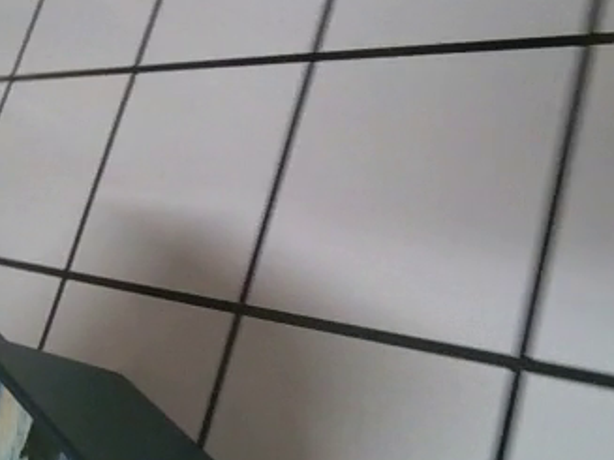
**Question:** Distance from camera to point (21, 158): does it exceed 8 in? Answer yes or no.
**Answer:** Yes

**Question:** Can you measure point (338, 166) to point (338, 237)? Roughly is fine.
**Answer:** I'd say 1 in.

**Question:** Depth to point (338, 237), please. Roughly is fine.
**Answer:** Maybe 10 in.

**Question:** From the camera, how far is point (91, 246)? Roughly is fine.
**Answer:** 12 in.

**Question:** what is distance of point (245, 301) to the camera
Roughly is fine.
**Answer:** 10 in or so.

